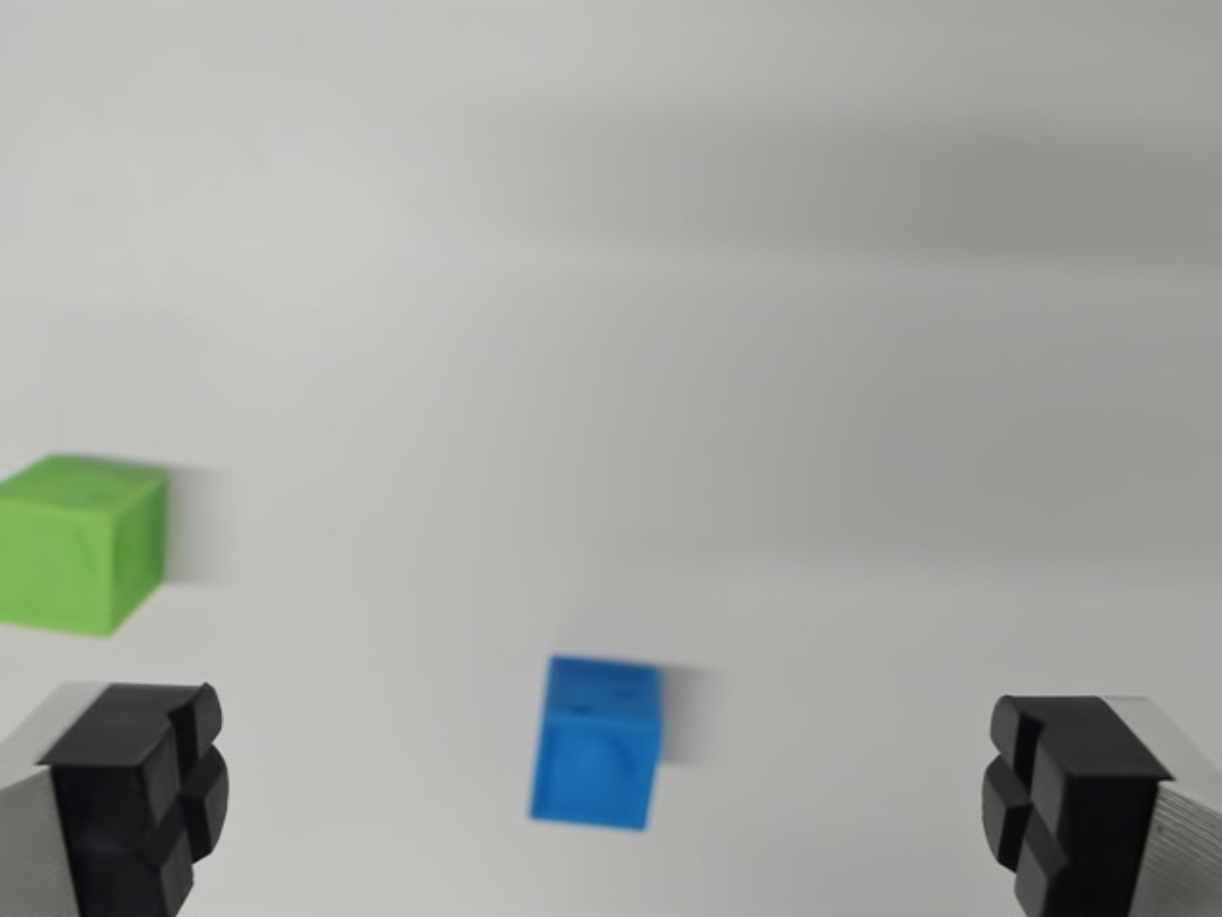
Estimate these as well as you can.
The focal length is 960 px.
The blue cube at 600,744: how wide?
a) 2 inches b) 4 inches c) 7 inches
Answer: a)
What's the distance to the pale grey table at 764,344 from the camera position?
a) 17 inches b) 4 inches c) 8 inches
Answer: a)
